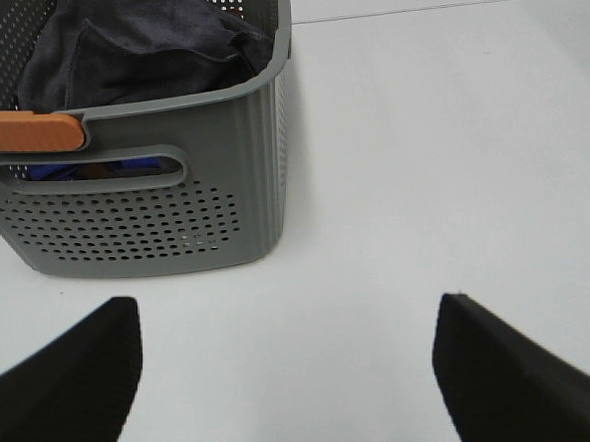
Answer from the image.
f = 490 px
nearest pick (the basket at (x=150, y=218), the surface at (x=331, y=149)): basket at (x=150, y=218)
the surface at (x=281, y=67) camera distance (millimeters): 293
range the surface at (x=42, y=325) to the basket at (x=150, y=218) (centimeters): 14
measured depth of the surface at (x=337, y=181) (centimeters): 49
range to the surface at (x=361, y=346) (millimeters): 382
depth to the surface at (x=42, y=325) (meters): 0.40
